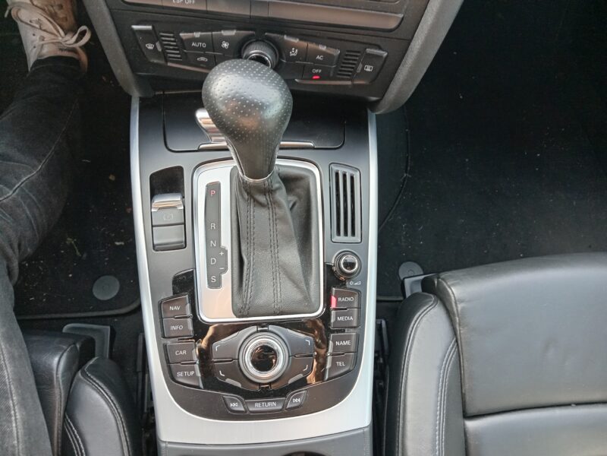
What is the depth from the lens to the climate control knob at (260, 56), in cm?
37.4
